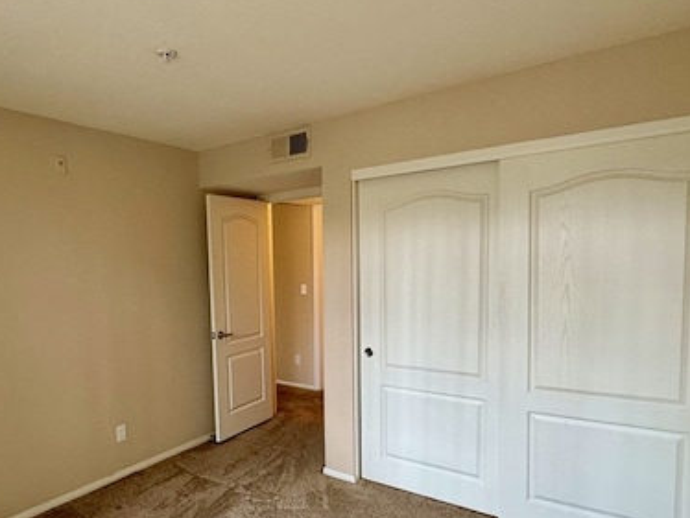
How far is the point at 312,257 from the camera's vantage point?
18.3 feet

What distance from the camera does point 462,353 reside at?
2837mm

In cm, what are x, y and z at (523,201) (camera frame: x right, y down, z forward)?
(85, -26, 264)

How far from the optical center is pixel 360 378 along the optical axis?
3.11 metres

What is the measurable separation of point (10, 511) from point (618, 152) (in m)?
3.66

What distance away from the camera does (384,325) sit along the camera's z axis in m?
3.06

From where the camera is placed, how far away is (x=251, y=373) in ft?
13.3

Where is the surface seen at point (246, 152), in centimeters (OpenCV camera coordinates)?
(-77, -77, 351)

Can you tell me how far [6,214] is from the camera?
94.3 inches

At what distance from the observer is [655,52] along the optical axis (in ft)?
7.91

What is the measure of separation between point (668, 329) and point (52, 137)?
3356 mm

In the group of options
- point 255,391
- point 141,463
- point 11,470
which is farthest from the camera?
point 255,391

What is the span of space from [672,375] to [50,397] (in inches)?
127

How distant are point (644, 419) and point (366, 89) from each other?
6.89ft

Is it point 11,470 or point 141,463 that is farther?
point 141,463

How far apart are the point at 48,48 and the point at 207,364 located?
2595 mm

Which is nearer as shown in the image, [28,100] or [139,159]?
[28,100]

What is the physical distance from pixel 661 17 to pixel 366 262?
66.1 inches

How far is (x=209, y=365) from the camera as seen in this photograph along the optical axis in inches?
149

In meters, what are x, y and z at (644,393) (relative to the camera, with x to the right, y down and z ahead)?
(1.32, 0.64, 2.39)

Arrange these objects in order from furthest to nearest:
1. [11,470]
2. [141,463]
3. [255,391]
[255,391] > [141,463] > [11,470]

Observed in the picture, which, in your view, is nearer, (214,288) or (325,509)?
(325,509)

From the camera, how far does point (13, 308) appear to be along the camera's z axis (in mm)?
2385
